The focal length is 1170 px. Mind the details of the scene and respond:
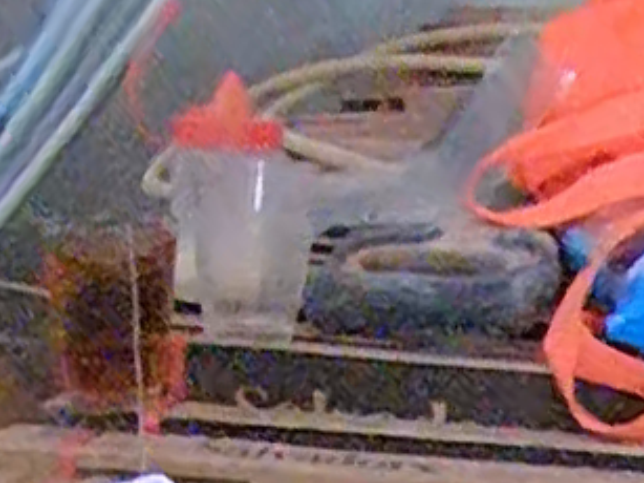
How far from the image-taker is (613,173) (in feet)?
2.12

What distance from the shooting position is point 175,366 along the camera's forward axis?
597 mm

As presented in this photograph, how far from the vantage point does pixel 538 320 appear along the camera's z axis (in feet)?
1.83

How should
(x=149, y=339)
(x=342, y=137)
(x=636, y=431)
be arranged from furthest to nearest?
(x=342, y=137) → (x=149, y=339) → (x=636, y=431)

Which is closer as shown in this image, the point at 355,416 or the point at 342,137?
the point at 355,416

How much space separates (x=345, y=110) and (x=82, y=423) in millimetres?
266

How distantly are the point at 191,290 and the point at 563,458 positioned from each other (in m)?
0.21

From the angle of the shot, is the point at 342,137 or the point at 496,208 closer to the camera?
the point at 496,208

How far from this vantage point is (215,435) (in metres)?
0.56

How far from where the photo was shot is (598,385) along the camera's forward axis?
0.53 m

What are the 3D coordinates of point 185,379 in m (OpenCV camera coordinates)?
(-0.071, 0.071, 0.608)

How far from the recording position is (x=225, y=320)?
63.1cm

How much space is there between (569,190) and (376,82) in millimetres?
173

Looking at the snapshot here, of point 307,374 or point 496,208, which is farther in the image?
point 496,208

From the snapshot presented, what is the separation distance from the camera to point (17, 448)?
559mm

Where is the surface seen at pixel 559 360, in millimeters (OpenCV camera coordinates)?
(109, 54, 537)

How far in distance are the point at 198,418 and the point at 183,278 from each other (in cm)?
7.6

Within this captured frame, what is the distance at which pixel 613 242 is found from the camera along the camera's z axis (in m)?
0.55

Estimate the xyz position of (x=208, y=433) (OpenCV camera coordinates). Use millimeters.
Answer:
(-54, 92, 558)

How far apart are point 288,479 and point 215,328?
13.3 centimetres

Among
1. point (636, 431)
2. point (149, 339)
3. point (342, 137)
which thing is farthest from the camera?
point (342, 137)

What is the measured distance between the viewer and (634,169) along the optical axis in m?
0.65

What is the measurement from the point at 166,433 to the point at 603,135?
286 millimetres
